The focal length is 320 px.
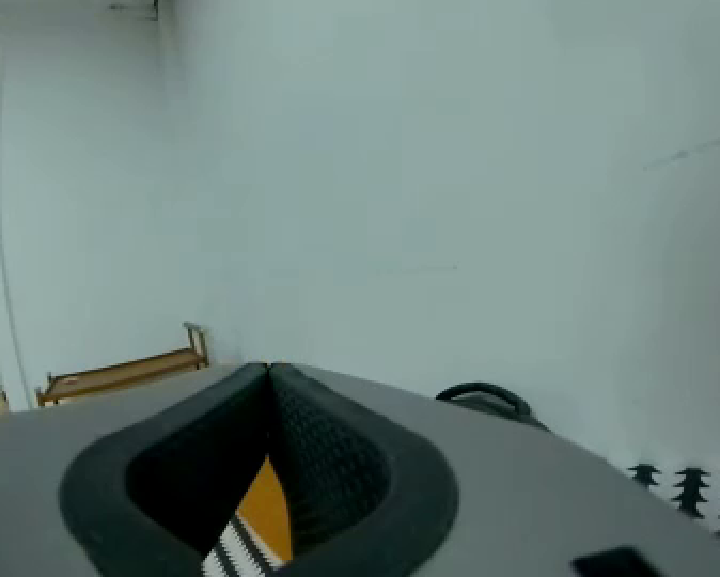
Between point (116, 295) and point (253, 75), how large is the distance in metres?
1.173

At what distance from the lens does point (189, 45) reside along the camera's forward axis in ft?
3.570

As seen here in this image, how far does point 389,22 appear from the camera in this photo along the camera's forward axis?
0.456 metres

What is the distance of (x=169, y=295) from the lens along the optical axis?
1409 millimetres

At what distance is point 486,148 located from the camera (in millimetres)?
434

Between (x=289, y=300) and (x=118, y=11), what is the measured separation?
199.4cm

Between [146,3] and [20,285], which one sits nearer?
[20,285]

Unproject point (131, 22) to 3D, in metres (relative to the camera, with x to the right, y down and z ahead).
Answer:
(-1.263, -1.531, 1.138)

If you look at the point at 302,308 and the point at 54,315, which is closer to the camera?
the point at 302,308

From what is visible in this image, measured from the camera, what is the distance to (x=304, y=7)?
56.9 centimetres

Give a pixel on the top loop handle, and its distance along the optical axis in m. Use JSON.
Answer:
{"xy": [490, 400], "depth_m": 0.493}

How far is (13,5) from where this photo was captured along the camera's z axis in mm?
632

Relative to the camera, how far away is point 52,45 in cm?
86.2

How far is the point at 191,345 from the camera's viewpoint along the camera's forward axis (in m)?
1.462

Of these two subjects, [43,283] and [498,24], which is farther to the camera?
[43,283]

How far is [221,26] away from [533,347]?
1313 mm

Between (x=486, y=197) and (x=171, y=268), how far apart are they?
57.25 inches

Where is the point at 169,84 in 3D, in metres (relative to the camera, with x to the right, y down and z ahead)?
(-0.982, -1.081, 1.286)
